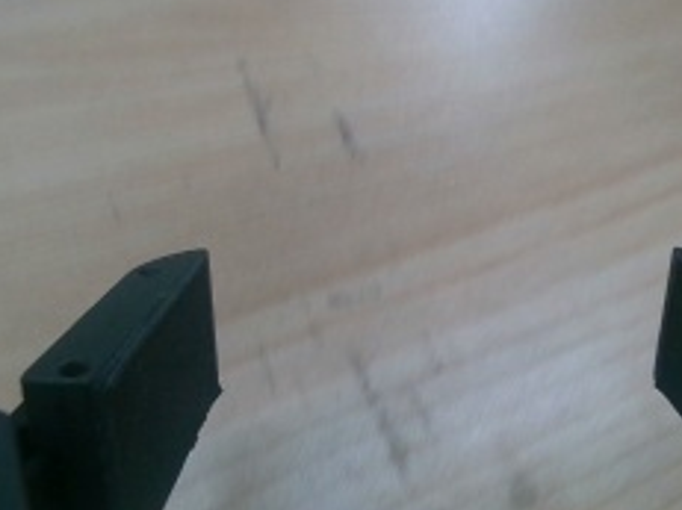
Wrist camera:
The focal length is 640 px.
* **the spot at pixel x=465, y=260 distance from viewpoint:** 6.3 inches
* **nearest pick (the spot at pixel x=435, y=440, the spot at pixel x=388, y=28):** the spot at pixel x=435, y=440
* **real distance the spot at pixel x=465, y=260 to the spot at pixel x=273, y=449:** 2.6 inches
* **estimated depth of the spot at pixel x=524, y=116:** 7.3 inches
